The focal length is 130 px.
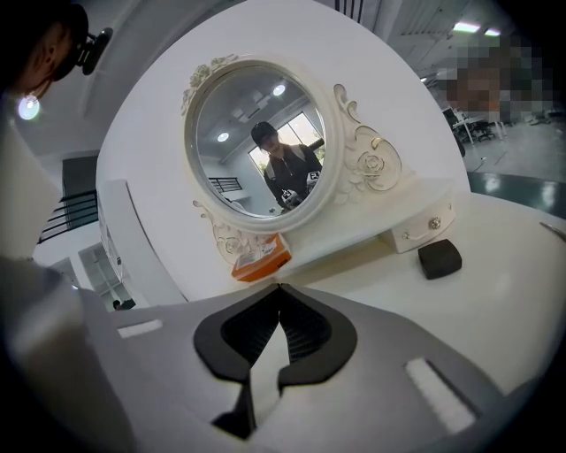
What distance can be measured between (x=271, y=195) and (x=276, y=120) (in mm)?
227

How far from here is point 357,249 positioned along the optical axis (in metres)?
0.342

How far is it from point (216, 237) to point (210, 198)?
0.494 feet

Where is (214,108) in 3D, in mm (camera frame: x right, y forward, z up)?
(-249, 366, 417)

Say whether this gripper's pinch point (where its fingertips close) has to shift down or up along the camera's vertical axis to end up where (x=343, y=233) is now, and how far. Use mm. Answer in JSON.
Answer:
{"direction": "up", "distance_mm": 28}

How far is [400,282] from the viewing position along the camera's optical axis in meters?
0.176

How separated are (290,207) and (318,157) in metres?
0.159

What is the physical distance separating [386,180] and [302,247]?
28.2 cm

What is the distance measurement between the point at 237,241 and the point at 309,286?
284mm

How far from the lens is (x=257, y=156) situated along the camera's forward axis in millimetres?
382

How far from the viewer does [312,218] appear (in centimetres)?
36.5

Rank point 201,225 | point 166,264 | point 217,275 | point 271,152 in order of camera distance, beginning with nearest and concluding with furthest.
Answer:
point 271,152, point 201,225, point 217,275, point 166,264

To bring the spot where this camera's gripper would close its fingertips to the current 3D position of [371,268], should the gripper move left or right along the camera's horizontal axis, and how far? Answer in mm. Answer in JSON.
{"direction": "right", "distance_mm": 201}

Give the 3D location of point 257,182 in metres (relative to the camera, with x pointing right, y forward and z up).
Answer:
(-0.078, 0.404, 0.125)

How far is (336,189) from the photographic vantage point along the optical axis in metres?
0.328

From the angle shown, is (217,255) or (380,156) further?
(217,255)

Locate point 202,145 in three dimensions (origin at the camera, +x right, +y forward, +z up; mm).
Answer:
(-307, 420, 293)

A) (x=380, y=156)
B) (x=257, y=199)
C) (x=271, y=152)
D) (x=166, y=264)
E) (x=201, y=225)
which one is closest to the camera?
(x=380, y=156)

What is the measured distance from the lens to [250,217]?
0.423 meters

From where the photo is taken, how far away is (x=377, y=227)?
0.216 m

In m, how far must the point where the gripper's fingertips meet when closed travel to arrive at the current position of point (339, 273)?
0.257

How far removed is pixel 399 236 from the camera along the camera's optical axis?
8.46 inches

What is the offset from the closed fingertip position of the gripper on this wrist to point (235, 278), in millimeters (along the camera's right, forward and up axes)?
(-110, 201, -86)

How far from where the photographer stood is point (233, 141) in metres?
0.390

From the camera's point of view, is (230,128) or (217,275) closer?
(230,128)

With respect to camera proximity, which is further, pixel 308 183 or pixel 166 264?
pixel 166 264

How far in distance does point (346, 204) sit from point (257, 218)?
10.37 inches
